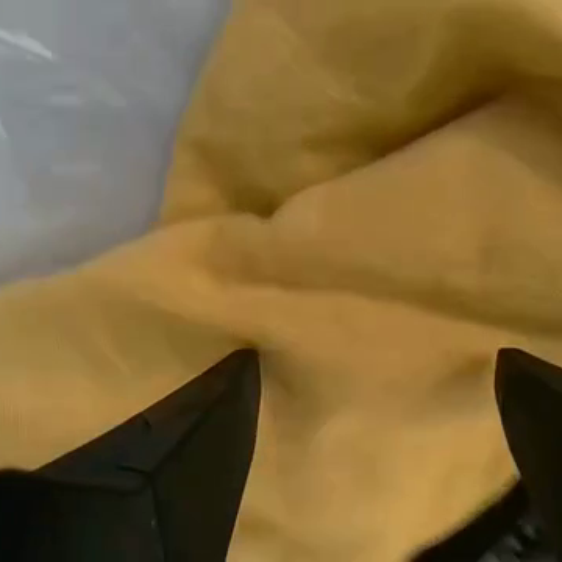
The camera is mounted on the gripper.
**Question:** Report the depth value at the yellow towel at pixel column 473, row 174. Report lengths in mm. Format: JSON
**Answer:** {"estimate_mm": 114}

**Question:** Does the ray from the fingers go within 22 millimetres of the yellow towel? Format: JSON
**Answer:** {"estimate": false}

